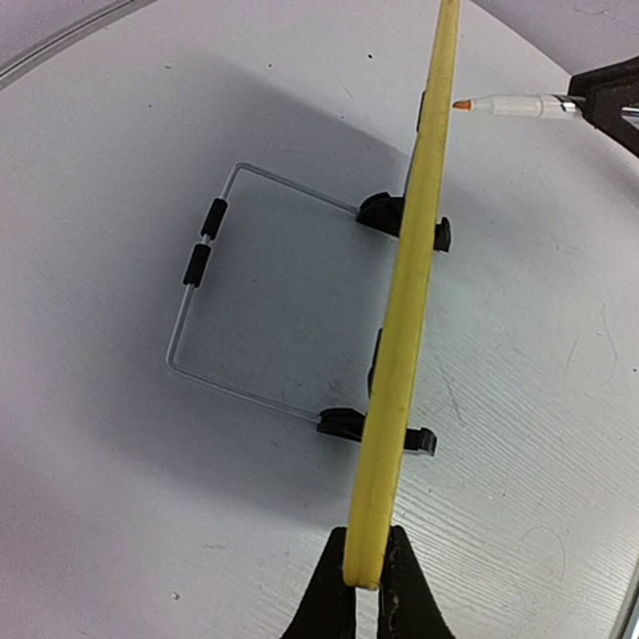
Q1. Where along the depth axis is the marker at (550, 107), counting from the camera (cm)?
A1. 15.7 cm or so.

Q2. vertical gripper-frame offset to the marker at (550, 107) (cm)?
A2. You need 9.2 cm up.

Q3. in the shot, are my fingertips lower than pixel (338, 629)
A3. No.

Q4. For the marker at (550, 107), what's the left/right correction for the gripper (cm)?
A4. Roughly 7.0 cm right.

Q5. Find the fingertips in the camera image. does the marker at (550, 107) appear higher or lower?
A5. In the camera image, the marker at (550, 107) appears higher than the fingertips.

